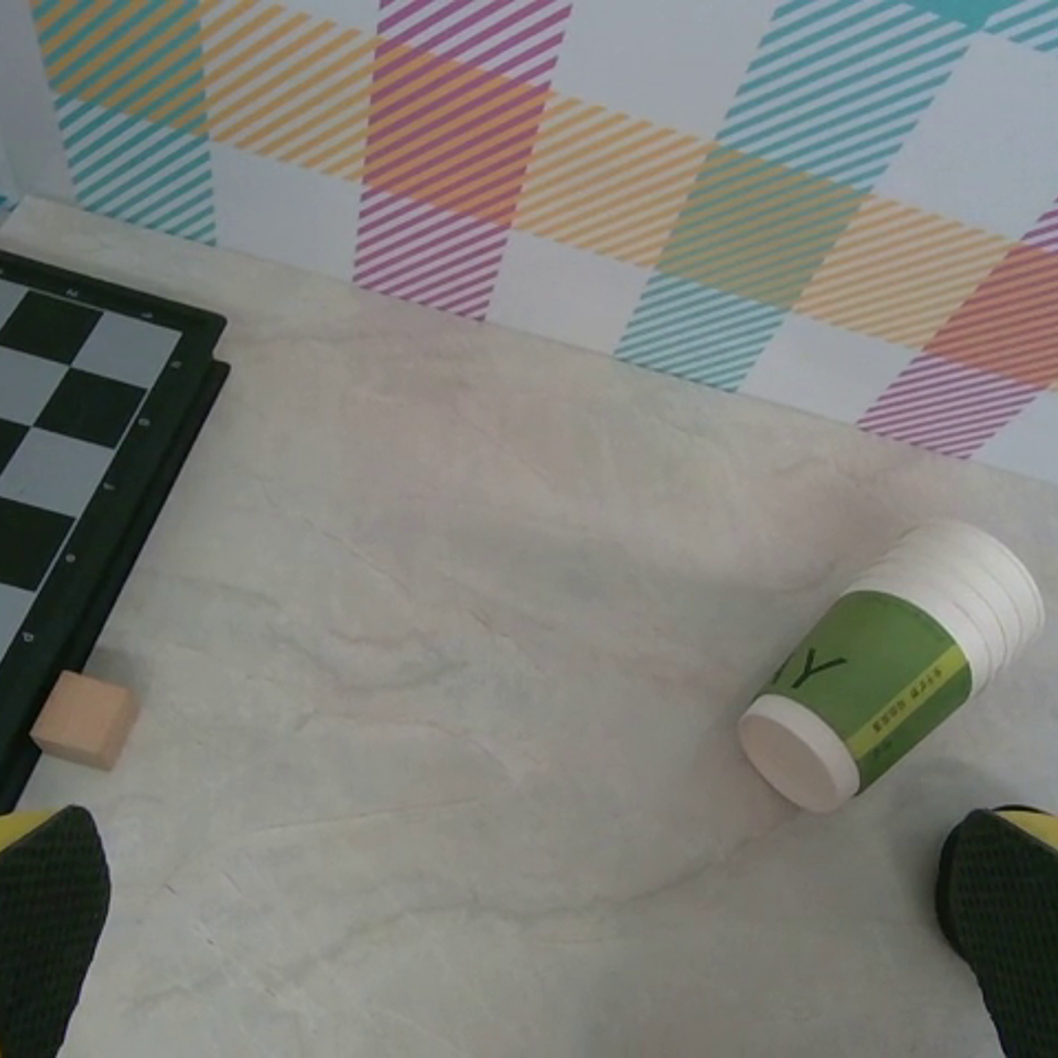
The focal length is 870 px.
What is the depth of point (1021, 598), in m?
0.442
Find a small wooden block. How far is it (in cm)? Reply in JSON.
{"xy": [87, 717], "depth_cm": 35.9}
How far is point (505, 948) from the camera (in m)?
0.381
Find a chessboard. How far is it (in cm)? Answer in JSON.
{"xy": [23, 402], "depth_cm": 41.4}
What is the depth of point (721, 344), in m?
0.553
